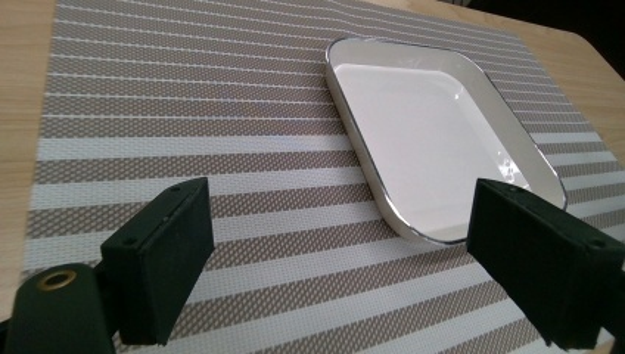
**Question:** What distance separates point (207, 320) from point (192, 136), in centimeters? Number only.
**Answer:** 8.7

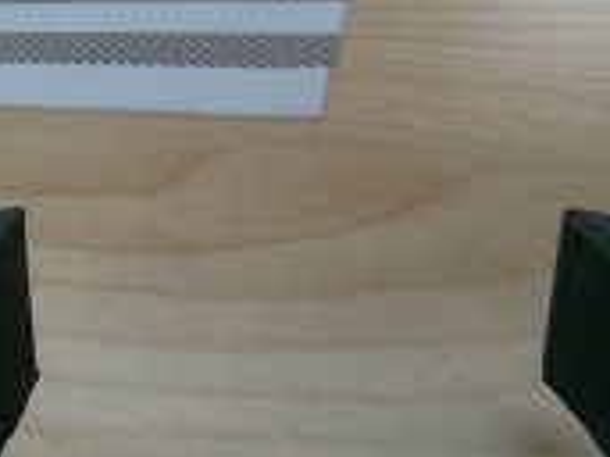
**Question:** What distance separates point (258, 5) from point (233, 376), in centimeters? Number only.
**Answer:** 9.8

